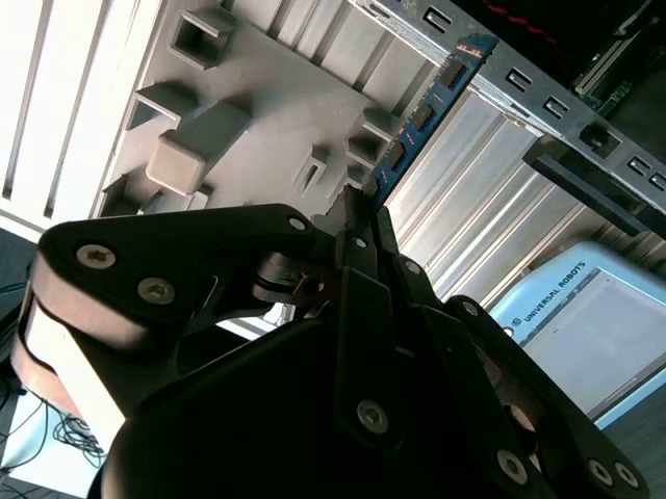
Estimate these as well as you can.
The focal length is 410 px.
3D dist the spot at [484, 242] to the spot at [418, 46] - 20.6 cm
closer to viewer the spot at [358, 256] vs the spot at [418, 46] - The spot at [358, 256]
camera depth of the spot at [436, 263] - 42.3 cm
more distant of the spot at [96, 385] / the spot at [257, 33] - The spot at [257, 33]
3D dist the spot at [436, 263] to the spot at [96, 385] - 38.3 cm
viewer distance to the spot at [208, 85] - 33.8 cm
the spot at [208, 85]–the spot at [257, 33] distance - 5.8 cm
